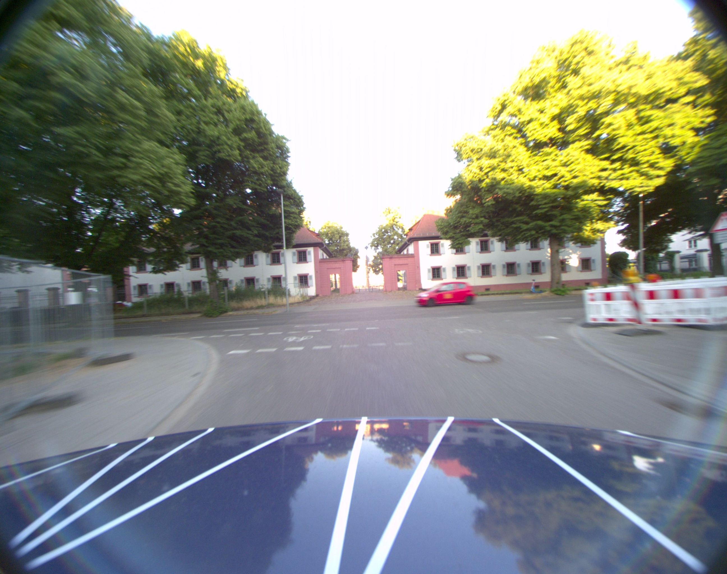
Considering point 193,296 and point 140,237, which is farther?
point 193,296

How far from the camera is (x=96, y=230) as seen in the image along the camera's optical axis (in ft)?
70.2

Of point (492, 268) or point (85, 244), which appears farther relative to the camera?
point (492, 268)

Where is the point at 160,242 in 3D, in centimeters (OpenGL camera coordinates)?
(-1948, 455, -2429)

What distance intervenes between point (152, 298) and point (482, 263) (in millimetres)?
35912

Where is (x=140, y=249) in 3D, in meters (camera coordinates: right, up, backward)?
(-18.81, 3.34, -21.41)

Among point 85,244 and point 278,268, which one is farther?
point 278,268

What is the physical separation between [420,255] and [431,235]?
8.59 feet

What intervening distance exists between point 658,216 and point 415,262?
786 inches

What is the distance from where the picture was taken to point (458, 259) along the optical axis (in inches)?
1217

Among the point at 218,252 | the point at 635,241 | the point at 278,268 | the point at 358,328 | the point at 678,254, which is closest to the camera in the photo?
the point at 358,328

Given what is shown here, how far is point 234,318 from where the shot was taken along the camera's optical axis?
17331mm

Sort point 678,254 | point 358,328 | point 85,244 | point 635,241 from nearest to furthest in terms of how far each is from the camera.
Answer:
1. point 358,328
2. point 85,244
3. point 635,241
4. point 678,254

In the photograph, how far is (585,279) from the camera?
3111cm

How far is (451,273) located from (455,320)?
2134cm

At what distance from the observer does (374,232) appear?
49.8m

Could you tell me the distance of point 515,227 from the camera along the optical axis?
18.6m

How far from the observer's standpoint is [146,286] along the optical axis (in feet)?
106

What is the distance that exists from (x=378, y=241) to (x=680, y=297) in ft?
143

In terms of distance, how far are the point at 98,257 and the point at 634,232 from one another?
42996 millimetres

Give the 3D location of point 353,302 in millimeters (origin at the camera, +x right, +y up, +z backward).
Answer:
(-1012, -1089, -22646)

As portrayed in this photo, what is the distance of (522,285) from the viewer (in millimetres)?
31049

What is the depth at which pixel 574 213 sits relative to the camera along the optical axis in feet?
57.8
